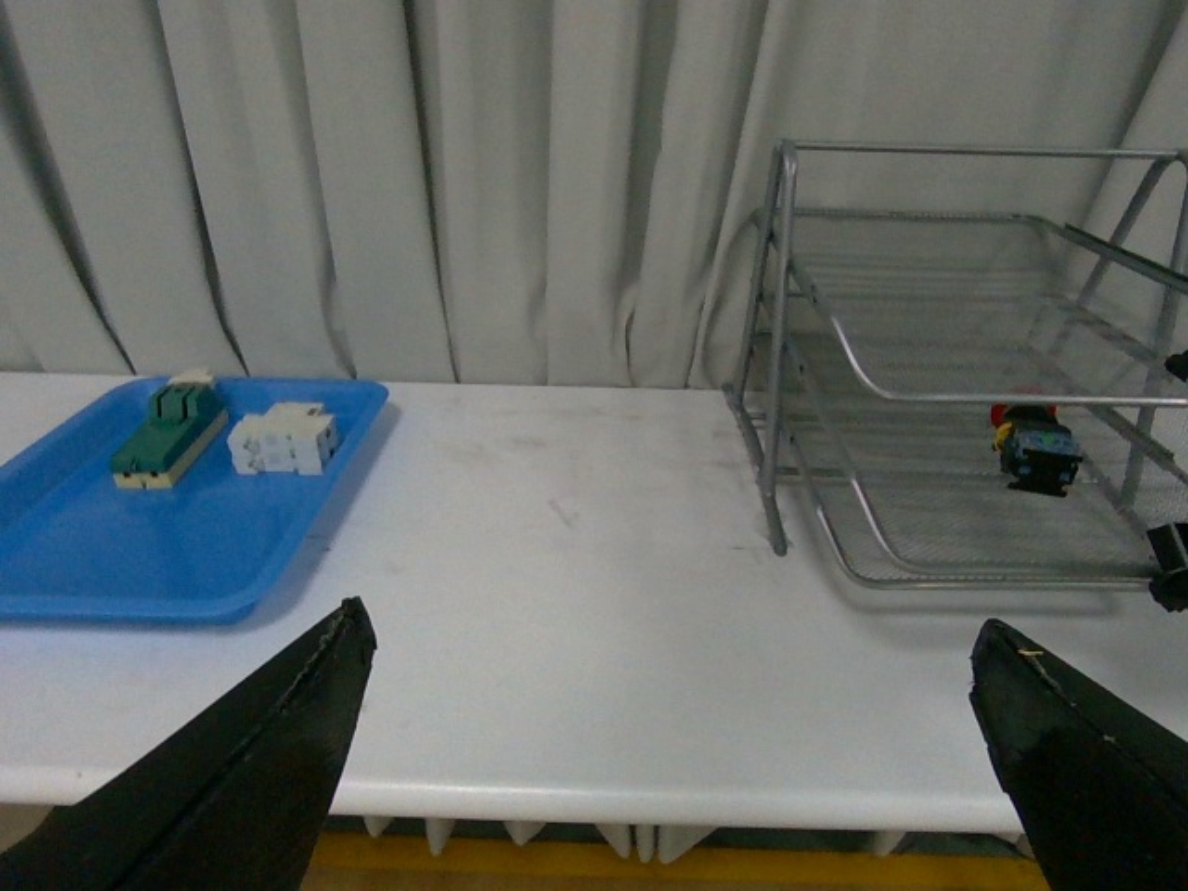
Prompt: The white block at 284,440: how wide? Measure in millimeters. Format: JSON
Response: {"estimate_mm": 83}

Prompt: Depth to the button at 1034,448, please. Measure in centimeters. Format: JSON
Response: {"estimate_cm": 43.7}

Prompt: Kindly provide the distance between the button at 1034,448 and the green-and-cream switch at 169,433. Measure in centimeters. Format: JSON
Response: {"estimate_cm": 63.5}

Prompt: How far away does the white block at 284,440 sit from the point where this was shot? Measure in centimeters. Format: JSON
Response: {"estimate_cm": 59.2}

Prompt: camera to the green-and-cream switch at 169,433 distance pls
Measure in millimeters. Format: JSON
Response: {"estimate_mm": 607}

